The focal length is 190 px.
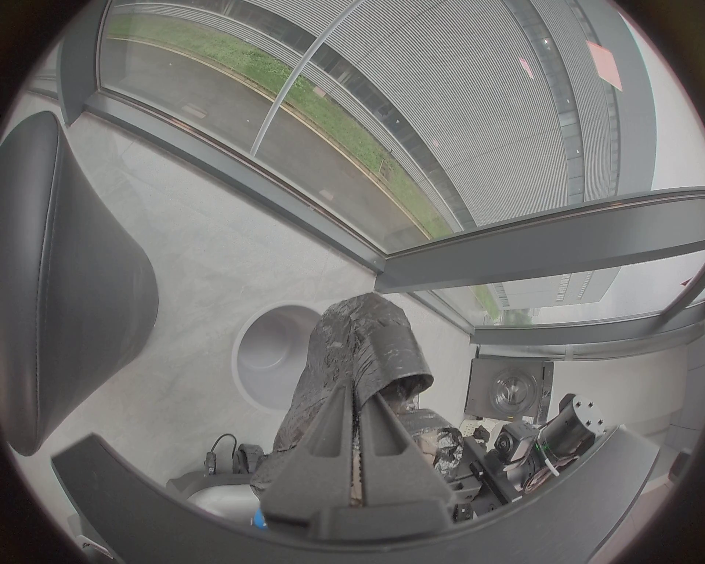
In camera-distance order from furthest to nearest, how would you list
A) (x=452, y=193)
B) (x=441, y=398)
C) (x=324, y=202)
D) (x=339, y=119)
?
(x=441, y=398) > (x=324, y=202) > (x=452, y=193) > (x=339, y=119)

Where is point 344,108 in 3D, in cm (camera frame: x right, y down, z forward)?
(-1.9, -38.2, 32.6)

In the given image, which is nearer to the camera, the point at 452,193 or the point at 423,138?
the point at 423,138

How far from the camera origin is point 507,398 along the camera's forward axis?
1.341 m

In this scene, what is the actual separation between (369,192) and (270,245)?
0.350 meters

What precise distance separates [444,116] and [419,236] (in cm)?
43.4

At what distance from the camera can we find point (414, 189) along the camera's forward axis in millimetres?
499

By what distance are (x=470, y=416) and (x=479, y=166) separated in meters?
2.353

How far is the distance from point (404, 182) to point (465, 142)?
19.6cm

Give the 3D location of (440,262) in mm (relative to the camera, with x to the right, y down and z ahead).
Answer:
(311, -73, 644)

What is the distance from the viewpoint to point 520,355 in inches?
57.59

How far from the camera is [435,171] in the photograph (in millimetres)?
426

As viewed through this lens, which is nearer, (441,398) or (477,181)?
(477,181)

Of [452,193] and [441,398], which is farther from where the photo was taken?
[441,398]

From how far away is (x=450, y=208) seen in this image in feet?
1.708

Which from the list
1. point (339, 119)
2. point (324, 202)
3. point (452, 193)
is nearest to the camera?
point (339, 119)

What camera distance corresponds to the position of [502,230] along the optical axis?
1.631ft

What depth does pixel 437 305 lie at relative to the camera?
1168mm

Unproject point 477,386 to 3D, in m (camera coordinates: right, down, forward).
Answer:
(1.275, 1.066, 1.593)

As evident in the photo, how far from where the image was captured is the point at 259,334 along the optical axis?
1.681 ft

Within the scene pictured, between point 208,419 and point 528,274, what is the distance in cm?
99.0

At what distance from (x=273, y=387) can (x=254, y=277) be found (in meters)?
0.324

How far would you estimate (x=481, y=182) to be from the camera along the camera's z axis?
0.405 metres
